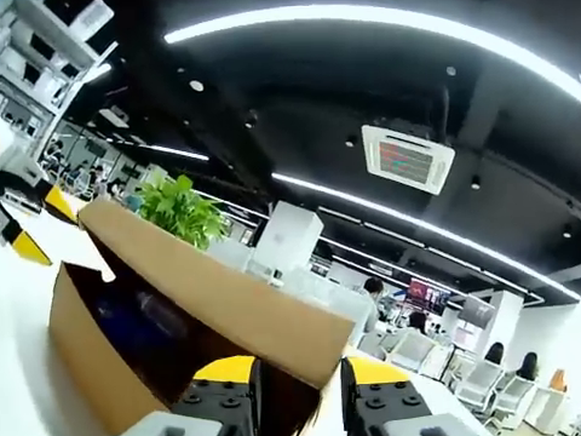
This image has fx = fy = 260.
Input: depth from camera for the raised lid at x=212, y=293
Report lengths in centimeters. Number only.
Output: 14.3
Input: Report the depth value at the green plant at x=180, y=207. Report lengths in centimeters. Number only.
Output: 78.3
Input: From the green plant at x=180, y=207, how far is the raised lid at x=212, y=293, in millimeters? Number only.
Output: 716
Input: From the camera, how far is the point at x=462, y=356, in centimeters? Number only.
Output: 250.6
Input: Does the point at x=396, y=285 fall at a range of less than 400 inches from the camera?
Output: yes
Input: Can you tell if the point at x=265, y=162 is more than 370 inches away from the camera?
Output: no
